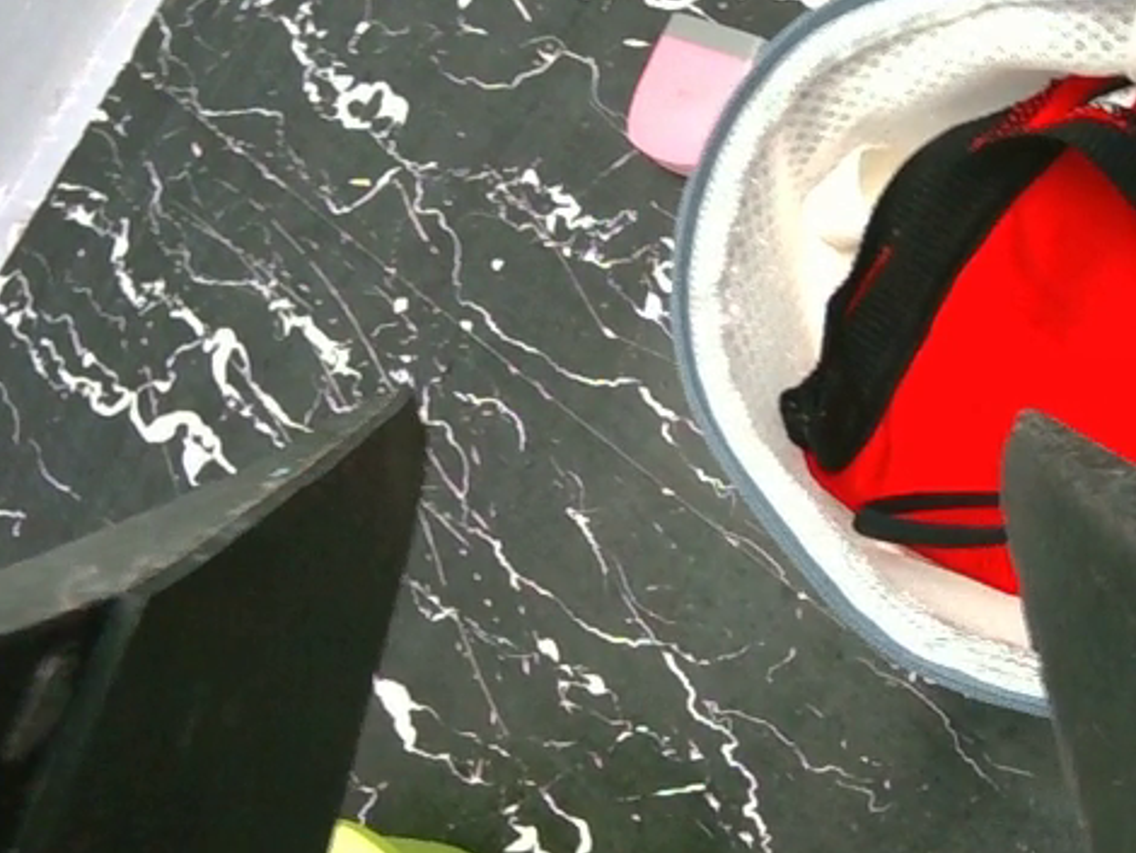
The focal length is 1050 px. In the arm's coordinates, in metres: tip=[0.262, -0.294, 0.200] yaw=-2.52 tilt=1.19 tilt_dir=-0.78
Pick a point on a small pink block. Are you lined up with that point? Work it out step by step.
Small pink block: pixel (699, 59)
Where the gripper would land if lowered straight down: (891, 496)
Gap right in the picture ≈ -0.077 m
Gap up in the picture ≈ 0.159 m
Picture right, in the arm's axes = (cos(yaw), sin(yaw)) = (cos(-2.52), sin(-2.52)) = (-0.813, -0.582)
Picture up, in the arm's axes = (-sin(yaw), cos(yaw)) = (0.582, -0.813)
Move = gap right * picture right + gap up * picture up = -0.077 * (-0.813, -0.582) + 0.159 * (0.582, -0.813) = (0.155, -0.084) m
Goal = tip + move = (0.262, -0.294) + (0.155, -0.084) = (0.417, -0.378) m
Distance to move = sqrt(0.155^2 + (-0.084)^2) = 0.176 m
Lined up (within 0.02 m)? 0.176 >= 0.02, so no
